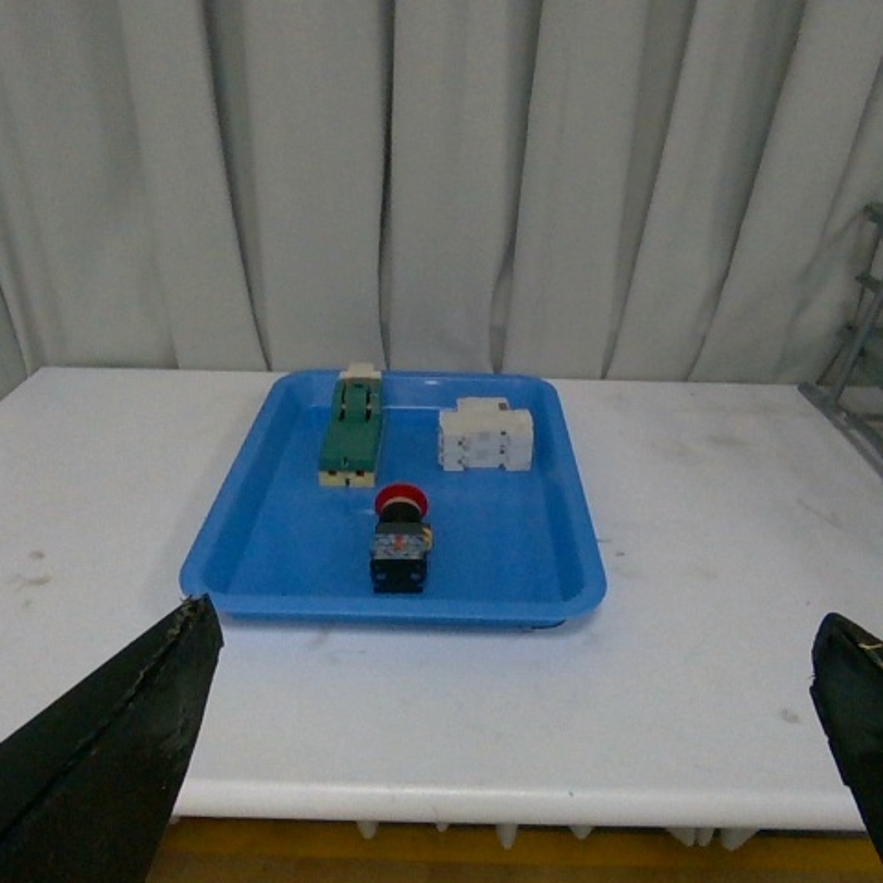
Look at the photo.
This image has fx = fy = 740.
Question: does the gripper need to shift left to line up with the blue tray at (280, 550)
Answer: yes

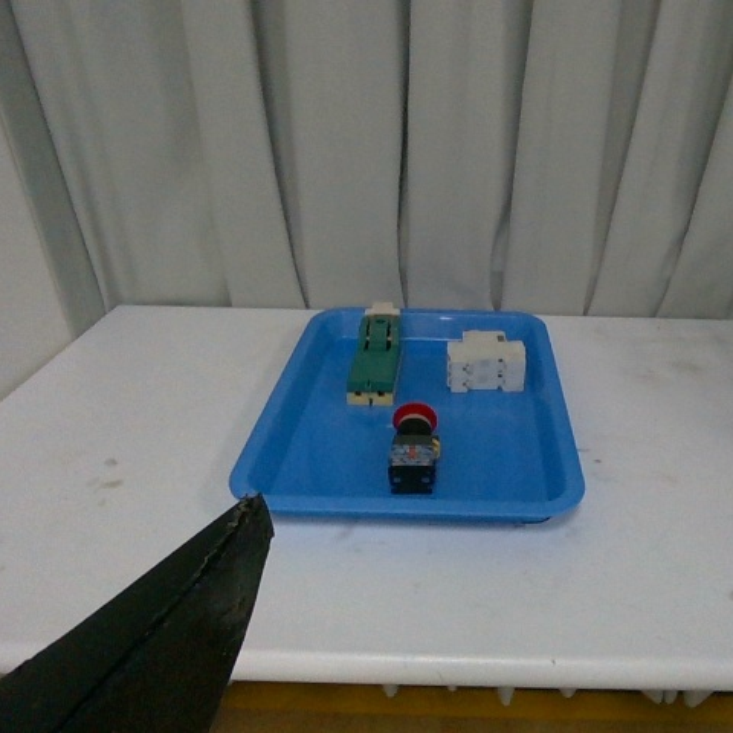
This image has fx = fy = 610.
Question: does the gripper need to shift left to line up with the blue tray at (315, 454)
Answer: yes

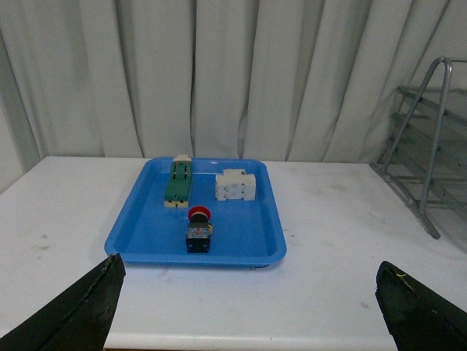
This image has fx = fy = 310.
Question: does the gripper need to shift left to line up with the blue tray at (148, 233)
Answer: yes

